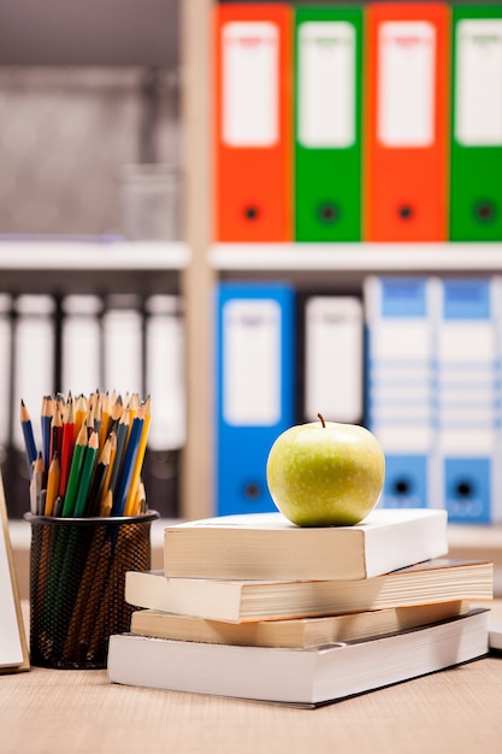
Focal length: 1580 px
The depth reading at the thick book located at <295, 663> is 929 millimeters.
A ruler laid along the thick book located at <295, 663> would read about 231 millimeters.
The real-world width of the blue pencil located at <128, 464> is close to 7 millimeters.
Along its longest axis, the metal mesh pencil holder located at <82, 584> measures 103 millimeters.
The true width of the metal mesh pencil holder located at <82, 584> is 71 millimeters.
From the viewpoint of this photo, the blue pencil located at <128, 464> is 1040 millimeters away.
